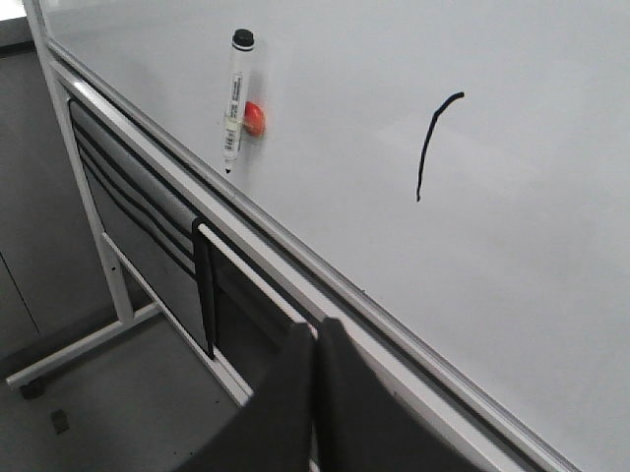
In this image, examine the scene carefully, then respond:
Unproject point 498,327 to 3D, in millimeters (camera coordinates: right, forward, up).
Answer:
(107, 289, -61)

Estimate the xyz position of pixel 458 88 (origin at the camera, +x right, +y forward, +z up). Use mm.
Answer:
(71, 248, 70)

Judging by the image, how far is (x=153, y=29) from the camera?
0.480 meters

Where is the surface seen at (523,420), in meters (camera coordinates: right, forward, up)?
(0.128, 0.305, -0.122)

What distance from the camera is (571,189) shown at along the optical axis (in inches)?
8.80

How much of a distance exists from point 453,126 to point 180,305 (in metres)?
0.648

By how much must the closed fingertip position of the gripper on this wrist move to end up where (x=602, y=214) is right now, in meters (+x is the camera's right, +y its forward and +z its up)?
(0.126, 0.100, 0.037)

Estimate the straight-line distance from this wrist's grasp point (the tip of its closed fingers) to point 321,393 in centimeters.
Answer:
2.6

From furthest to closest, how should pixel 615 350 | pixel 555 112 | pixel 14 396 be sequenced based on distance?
1. pixel 14 396
2. pixel 615 350
3. pixel 555 112

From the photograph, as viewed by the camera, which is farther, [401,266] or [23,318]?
[23,318]

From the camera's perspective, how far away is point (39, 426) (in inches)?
45.66

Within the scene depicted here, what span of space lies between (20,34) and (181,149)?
467 mm

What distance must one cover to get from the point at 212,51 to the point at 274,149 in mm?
102

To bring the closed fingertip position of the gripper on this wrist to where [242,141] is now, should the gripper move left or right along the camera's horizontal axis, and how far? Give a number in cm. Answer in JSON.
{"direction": "left", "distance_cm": 6.9}

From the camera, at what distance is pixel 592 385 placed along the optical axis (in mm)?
256

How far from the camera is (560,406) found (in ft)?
0.908

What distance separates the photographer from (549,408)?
284 mm

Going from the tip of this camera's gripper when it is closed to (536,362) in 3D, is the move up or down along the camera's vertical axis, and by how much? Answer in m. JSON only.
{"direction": "down", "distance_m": 0.046}

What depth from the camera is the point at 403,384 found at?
1.261 ft

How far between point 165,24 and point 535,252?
38.5cm

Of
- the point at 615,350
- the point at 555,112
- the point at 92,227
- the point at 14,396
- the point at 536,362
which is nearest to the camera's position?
the point at 555,112

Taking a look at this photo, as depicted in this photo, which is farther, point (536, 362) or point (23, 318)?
point (23, 318)

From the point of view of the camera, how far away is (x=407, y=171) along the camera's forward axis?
0.967 feet

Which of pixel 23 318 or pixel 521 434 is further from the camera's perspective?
pixel 23 318

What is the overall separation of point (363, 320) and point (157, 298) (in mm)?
600

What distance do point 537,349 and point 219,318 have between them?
0.530m

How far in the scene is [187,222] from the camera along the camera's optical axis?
0.617 m
